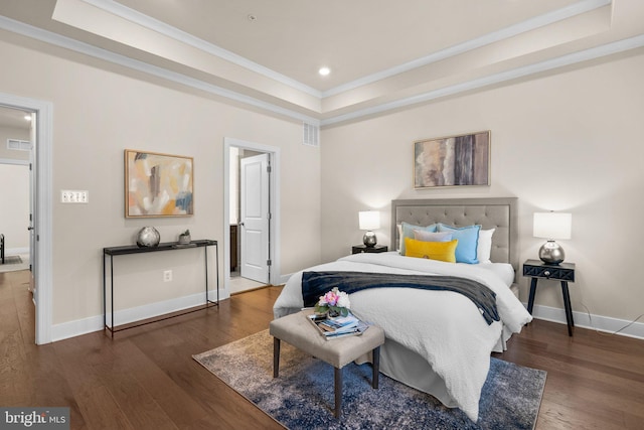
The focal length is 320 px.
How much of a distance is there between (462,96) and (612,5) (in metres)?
1.57

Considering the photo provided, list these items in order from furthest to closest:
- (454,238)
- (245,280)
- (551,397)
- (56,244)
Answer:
(245,280)
(454,238)
(56,244)
(551,397)

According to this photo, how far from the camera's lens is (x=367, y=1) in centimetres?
278

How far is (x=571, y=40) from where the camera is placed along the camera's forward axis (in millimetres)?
2885

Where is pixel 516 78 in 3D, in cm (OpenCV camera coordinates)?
(213, -150, 353)

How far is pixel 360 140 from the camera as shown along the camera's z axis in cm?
496

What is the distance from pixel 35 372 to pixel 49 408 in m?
0.60

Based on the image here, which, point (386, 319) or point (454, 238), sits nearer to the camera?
point (386, 319)

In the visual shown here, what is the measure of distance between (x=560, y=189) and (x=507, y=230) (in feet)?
2.10

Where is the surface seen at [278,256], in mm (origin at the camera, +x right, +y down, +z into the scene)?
(-668, 629, 4914)

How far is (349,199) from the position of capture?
515 centimetres

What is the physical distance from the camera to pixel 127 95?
129 inches

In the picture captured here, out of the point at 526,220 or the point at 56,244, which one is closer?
the point at 56,244

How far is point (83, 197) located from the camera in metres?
3.04

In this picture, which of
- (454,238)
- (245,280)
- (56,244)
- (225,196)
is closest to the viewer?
(56,244)

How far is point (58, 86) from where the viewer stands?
288 centimetres

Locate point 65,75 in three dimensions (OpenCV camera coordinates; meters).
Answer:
(-2.31, -1.26, 2.91)

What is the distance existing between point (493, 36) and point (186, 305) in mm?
4461

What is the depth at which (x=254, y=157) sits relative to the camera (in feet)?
16.8

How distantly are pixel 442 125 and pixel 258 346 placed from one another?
3364 mm

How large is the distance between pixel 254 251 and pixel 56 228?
2.68 m

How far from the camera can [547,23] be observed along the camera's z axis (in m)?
3.00

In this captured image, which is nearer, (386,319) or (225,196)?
(386,319)
